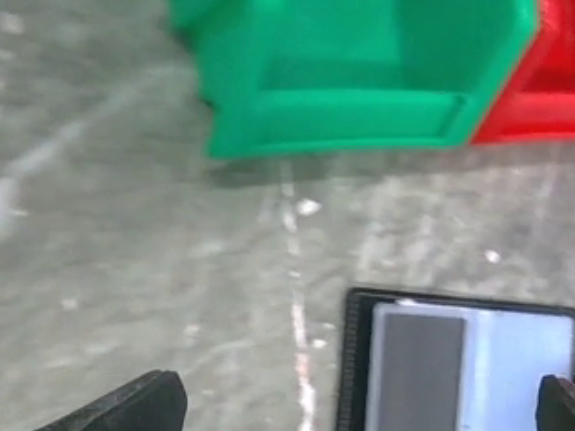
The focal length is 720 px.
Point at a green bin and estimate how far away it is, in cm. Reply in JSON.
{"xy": [344, 26], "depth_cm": 31.4}
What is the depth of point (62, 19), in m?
0.250
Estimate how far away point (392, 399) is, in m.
0.340
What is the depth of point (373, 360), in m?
0.332
